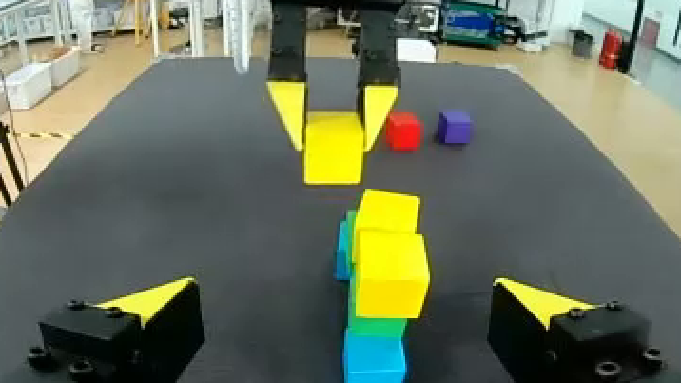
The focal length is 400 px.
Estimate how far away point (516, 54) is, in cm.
385.6
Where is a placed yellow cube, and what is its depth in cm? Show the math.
Location: (383, 210)
Edge pixels: (354, 223), (412, 233)
Span in pixels = √((412 - 354)² + (233 - 223)²) = 59 px
True span ≈ 2.9 cm
Distance = focal length × true span / span in pixels = 400 × 2.9 / 59 = 19.7 cm
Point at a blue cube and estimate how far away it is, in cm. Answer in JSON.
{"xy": [375, 362], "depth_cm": 18.4}
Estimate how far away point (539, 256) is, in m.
0.30
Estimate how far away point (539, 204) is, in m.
0.36
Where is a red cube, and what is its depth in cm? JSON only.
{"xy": [406, 130], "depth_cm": 43.5}
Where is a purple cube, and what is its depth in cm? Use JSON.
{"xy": [455, 124], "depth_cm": 45.2}
